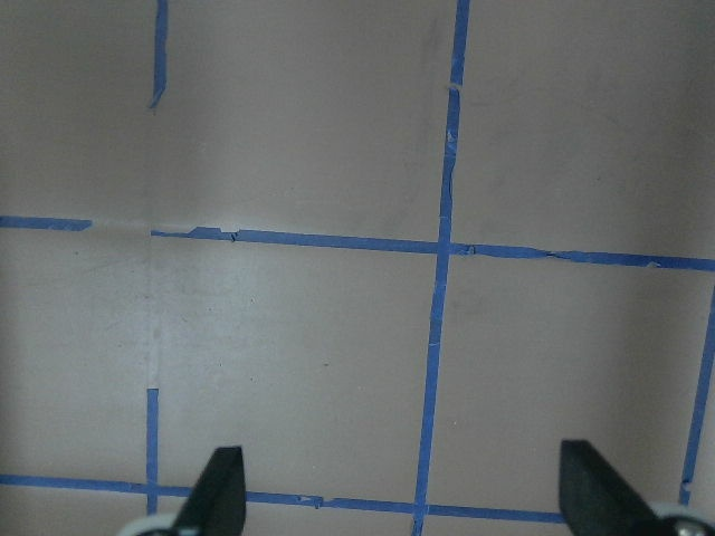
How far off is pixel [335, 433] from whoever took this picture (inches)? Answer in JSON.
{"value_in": 18.4}

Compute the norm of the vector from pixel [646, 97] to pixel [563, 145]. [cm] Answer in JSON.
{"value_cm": 7.6}

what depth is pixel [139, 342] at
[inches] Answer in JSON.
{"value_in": 18.1}

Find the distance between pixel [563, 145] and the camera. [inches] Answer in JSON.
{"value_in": 16.9}

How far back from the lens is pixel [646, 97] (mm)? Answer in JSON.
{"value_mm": 424}

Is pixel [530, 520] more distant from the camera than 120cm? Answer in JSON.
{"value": false}

